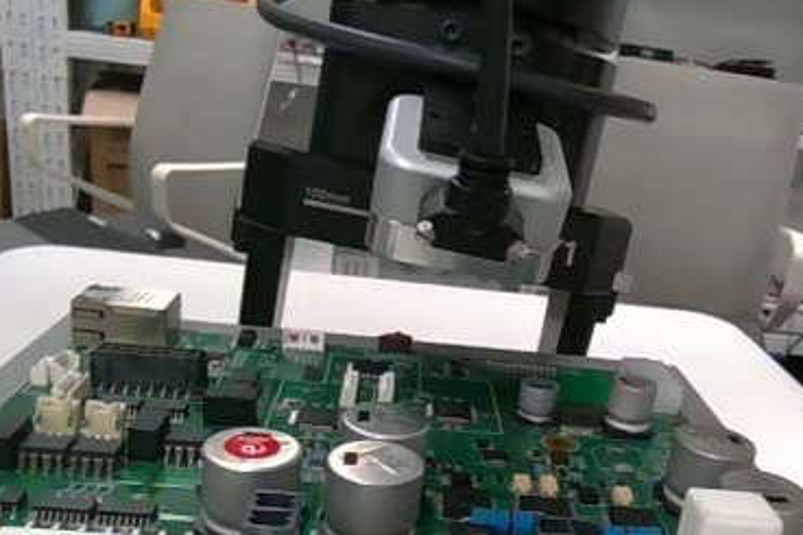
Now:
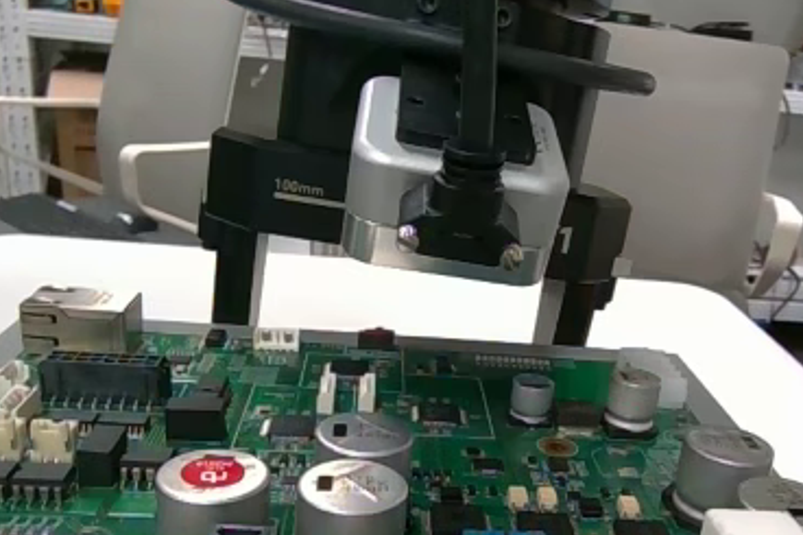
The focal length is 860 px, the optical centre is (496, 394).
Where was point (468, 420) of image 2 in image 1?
[478, 417]
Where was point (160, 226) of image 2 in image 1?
[187, 242]
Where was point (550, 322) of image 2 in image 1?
[555, 330]
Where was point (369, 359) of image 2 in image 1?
[389, 360]
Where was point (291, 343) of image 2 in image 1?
[316, 345]
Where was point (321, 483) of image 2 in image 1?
[347, 458]
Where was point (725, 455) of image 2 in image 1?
[711, 450]
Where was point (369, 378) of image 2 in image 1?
[389, 377]
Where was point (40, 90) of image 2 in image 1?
[75, 109]
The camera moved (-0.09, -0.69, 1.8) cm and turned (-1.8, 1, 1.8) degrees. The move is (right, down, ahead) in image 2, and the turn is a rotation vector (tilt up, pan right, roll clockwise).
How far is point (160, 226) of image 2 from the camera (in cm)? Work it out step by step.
Match in image 1: (187, 242)
Lens distortion: small
Corrected for the turn = (187, 242) rotated by (1.8, -1, -1.8) degrees = (163, 223)
Parallax in x = 163 - 160 = 3 px, too small to triangulate
Estimated depth ≈ 165.6 cm
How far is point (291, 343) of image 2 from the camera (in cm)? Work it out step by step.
Match in image 1: (316, 345)
Lens distortion: small
Corrected for the turn = (316, 345) rotated by (1.8, -1, -1.8) degrees = (298, 324)
Parallax in y = 324 - 343 = -19 px
Pixels from centre = 324 - 394 = -70 px
Depth = (focal length × move down - pixels from centre × move ahead) / parallax = (860 × (-0.69) - (-70) × 1.8) / (-19) = (-593.4 - (-126)) / (-19) = -467.4 / (-19) = 24.6 cm
